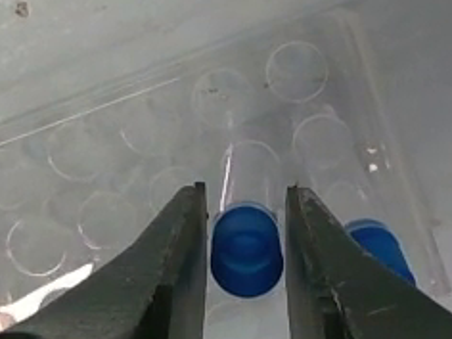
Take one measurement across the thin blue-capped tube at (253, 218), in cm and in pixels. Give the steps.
Physical span ≈ 1.0 cm
Edge pixels: (217, 218), (274, 218)
Span in the image = 274 - 217 = 57 px
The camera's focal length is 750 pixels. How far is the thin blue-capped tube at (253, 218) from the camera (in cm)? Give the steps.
Depth = focal length · physical span / span in the image = 750 · 1.0 / 57 = 13.2 cm
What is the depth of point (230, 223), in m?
0.13
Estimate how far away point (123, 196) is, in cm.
21.8
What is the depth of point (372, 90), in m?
0.21
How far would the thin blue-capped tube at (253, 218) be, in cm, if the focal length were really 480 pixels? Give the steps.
Depth = focal length · physical span / span in the image = 480 · 1.0 / 57 = 8.4 cm
